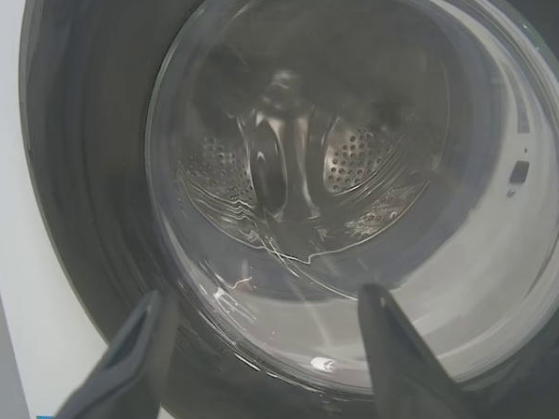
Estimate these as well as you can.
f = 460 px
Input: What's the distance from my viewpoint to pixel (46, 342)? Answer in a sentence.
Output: Pixel (46, 342) is at a depth of 0.472 metres.
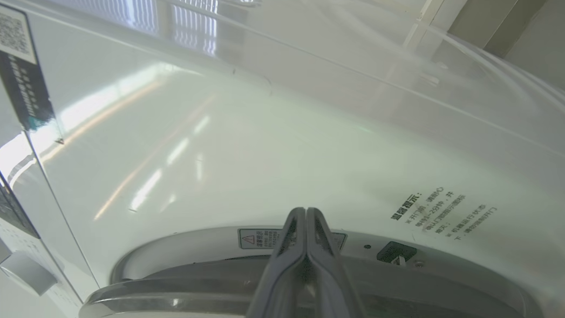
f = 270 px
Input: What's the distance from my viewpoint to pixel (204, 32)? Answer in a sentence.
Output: Pixel (204, 32) is at a depth of 0.114 metres.
